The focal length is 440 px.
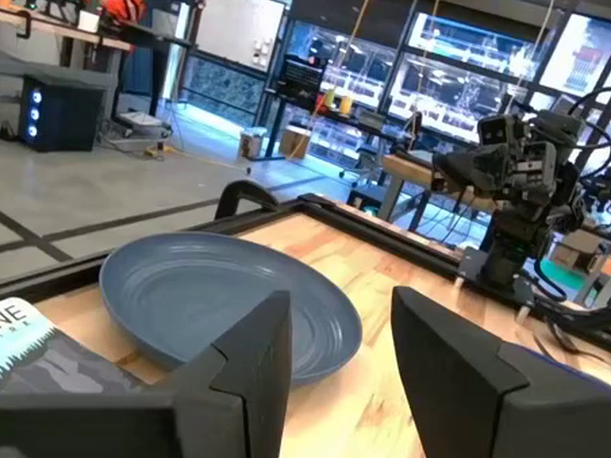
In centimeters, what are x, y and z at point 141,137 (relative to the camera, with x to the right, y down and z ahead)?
(-148.5, -83.1, 393.3)

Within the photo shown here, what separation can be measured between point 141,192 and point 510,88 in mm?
3407

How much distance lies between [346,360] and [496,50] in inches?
175.13

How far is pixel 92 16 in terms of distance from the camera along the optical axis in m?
3.14

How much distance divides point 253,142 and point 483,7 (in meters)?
2.52

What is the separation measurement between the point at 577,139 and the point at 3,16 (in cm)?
323.0

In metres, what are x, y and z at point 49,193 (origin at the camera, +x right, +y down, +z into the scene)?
(-1.563, -0.215, 2.636)

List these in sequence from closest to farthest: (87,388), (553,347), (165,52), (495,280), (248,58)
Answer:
1. (87,388)
2. (553,347)
3. (495,280)
4. (165,52)
5. (248,58)

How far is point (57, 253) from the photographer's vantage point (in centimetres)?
207.3

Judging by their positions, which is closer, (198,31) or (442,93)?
(442,93)

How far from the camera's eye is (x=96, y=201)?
2.74 metres

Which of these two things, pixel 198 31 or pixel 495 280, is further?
pixel 198 31

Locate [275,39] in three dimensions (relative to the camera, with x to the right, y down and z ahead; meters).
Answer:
(-0.313, -1.936, 4.472)

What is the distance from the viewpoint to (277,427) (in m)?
0.08

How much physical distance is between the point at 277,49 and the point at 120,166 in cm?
205.0

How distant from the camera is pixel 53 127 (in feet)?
10.45

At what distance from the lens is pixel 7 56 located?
3.08m

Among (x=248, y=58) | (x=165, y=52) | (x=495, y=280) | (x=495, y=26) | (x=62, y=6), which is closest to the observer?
(x=495, y=280)

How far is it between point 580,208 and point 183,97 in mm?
4909

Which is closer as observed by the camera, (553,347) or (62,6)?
(553,347)

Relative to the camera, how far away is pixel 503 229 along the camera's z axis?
69.1 centimetres

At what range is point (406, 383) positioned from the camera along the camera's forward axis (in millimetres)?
95

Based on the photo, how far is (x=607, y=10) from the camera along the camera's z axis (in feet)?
12.39
